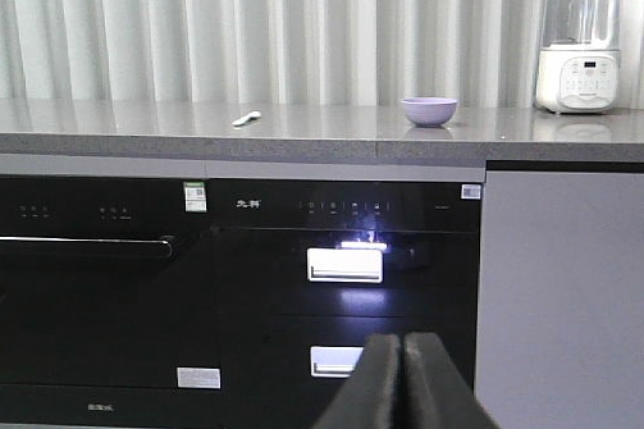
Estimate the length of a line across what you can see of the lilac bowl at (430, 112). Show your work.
True span ≈ 11.3 cm
Edges: (403, 112), (453, 112)
Span in the image = 453 - 403 = 50 px
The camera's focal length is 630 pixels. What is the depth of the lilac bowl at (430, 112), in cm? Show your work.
Depth = focal length * true span / span in the image = 630 * 11.3 / 50 = 142.4 cm
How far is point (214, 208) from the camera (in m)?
1.355
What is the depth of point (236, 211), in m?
1.355
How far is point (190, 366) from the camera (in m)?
1.472
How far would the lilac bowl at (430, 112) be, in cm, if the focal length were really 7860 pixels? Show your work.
Depth = focal length * true span / span in the image = 7860 * 11.3 / 50 = 1776.4 cm
